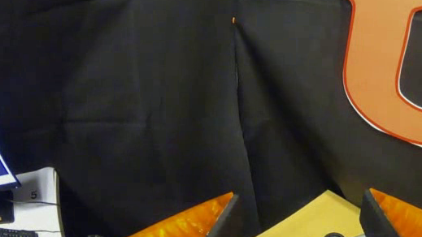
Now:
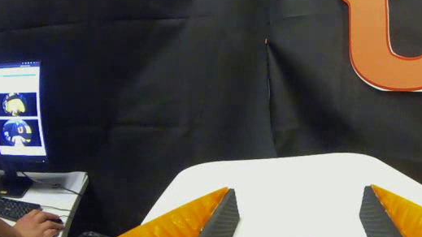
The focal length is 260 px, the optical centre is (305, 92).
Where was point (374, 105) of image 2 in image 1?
[363, 140]
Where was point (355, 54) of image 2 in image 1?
[351, 78]
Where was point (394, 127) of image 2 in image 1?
[380, 167]
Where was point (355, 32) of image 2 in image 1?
[356, 48]
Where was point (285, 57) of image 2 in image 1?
[258, 48]
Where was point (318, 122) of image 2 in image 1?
[295, 130]
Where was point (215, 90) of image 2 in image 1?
[173, 84]
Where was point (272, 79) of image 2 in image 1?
[240, 69]
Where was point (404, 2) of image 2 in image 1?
out of view
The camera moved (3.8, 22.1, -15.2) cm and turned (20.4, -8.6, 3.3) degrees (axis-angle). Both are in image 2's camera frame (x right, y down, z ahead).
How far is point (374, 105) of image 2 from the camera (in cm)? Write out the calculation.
Same point in image 1: (363, 140)
Lens distortion: too large to triangulate
Estimated depth ≈ 54.6 cm
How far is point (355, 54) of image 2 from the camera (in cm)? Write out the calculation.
Same point in image 1: (351, 78)
Lens distortion: too large to triangulate
Estimated depth ≈ 57.8 cm
